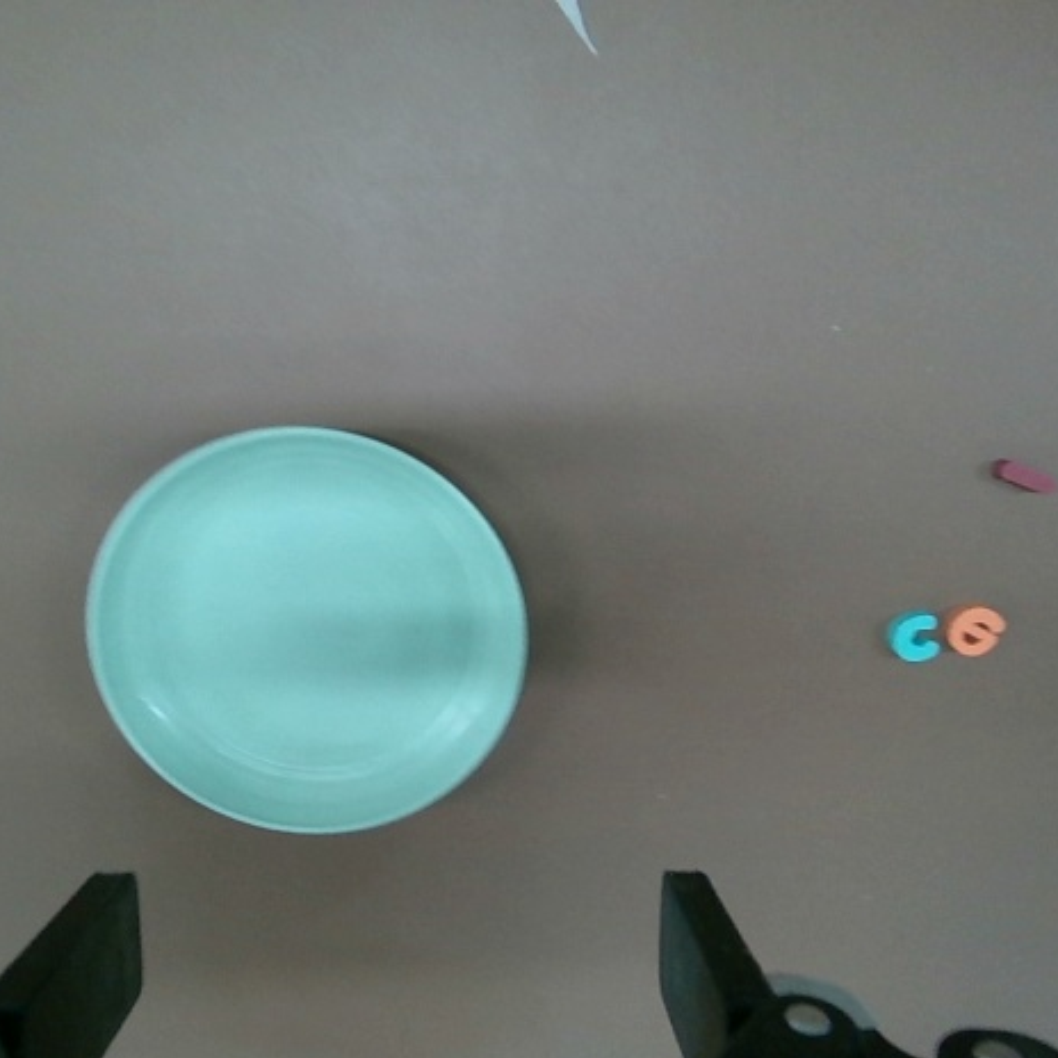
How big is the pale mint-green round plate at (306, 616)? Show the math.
Real size ≈ 19.9 cm
Opposite edges: (87, 629), (525, 629)
Apparent size = 525 − 87 = 438 px
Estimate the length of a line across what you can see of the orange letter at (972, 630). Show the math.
Real size ≈ 3.0 cm
Opposite edges: (945, 630), (1004, 630)
Apparent size = 1004 − 945 = 59 px
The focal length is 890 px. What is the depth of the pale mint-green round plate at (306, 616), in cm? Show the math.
Depth = focal length × real size / apparent size = 890 × 19.9 / 438 = 40.4 cm
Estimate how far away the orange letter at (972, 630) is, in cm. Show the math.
Depth = focal length × real size / apparent size = 890 × 3.0 / 59 = 45.3 cm
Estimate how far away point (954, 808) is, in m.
0.465
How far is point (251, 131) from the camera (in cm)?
36.7
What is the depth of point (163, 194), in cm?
37.3
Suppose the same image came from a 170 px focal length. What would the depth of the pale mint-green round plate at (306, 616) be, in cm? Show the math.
Depth = focal length × real size / apparent size = 170 × 19.9 / 438 = 7.7 cm
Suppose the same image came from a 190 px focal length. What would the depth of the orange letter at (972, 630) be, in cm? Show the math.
Depth = focal length × real size / apparent size = 190 × 3.0 / 59 = 9.7 cm
